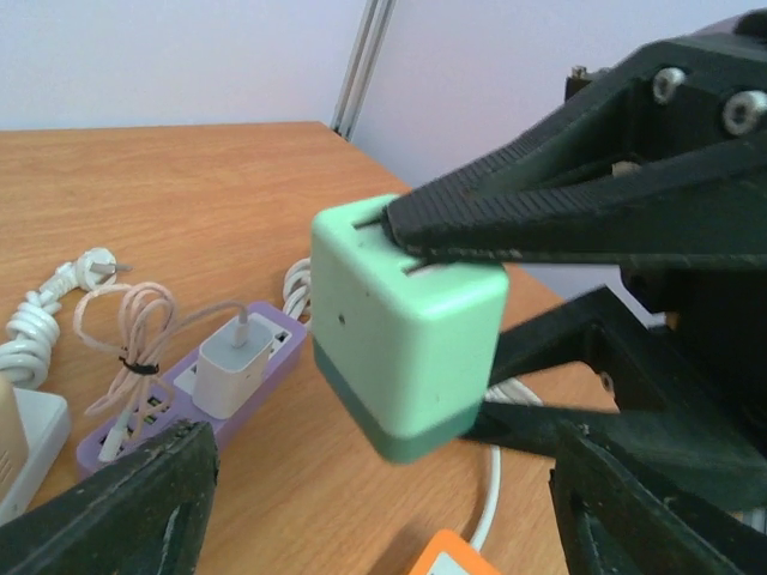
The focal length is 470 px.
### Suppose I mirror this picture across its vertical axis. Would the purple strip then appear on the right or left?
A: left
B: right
B

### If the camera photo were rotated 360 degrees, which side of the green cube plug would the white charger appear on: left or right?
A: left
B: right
A

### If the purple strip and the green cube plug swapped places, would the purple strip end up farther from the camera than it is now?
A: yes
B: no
B

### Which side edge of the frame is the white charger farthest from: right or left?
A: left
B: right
B

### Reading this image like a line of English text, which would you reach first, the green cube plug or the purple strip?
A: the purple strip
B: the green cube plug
A

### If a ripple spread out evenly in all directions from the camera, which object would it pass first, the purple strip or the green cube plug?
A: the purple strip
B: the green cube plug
B

